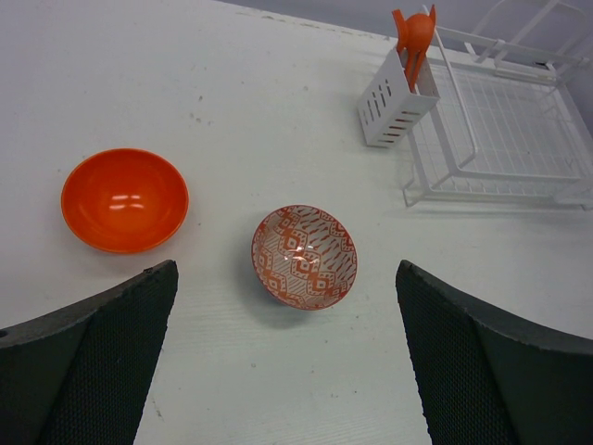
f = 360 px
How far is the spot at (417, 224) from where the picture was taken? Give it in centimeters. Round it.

52 cm

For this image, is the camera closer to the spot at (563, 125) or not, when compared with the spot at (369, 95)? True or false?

false

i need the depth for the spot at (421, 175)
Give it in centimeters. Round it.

50 cm

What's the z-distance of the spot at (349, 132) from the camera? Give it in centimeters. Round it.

55 cm

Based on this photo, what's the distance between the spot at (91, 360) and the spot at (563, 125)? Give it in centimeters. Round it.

91 cm

